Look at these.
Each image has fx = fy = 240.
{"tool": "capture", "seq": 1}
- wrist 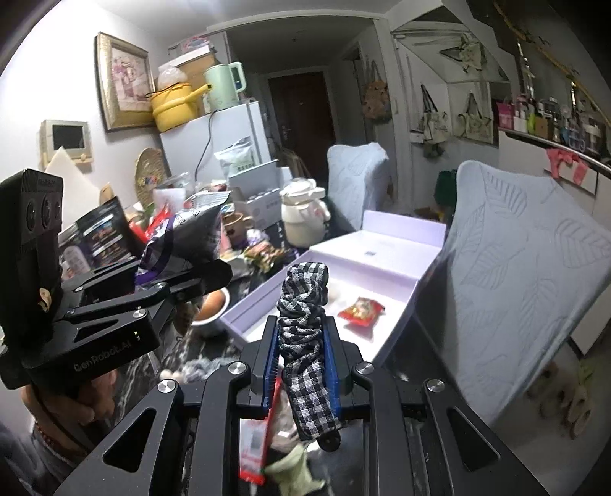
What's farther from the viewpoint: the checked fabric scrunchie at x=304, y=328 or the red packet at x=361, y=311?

The red packet.

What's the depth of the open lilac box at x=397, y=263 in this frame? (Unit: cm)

38.1 centimeters.

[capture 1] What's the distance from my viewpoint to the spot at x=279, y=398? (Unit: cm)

23.4 centimeters.

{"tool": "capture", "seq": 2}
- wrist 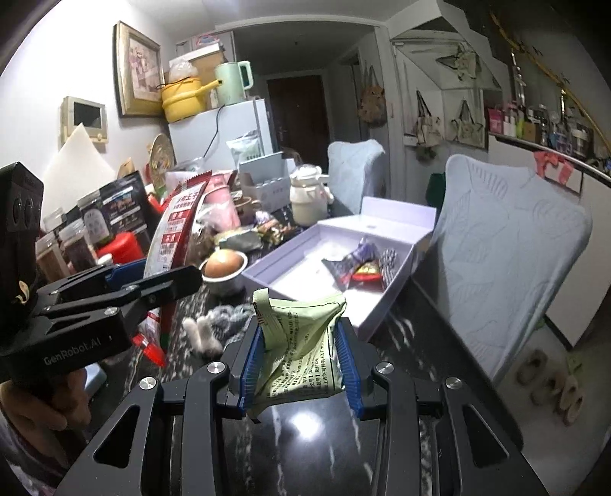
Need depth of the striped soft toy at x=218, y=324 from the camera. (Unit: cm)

30.0 centimeters.

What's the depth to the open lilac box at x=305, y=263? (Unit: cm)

48.4 centimeters.

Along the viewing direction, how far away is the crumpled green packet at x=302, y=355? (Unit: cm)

10.8 centimeters.

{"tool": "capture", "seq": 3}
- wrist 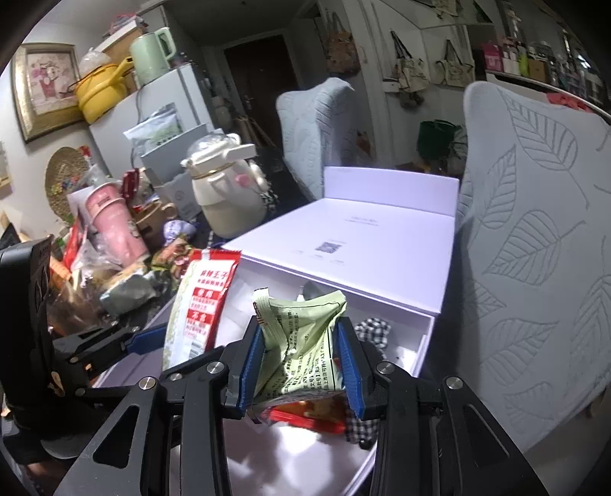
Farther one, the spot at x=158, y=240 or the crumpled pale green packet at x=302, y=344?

The spot at x=158, y=240.

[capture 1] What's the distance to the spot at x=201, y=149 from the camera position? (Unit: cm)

95.3 centimeters.

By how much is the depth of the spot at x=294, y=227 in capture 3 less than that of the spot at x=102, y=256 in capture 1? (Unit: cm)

11.5 centimeters.

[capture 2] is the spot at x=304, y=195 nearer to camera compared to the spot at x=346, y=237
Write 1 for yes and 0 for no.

0

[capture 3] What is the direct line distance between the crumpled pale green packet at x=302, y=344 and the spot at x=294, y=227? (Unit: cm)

18.9 centimeters.

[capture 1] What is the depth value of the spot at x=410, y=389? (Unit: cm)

6.7 centimeters.

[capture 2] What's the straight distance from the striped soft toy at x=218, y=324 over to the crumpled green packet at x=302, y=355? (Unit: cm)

22.7 centimeters.

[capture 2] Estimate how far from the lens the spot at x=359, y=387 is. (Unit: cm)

6.8 centimeters.

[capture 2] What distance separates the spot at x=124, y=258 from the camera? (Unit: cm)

37.4 centimeters.

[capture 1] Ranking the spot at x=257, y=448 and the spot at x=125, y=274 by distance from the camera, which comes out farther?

The spot at x=257, y=448.

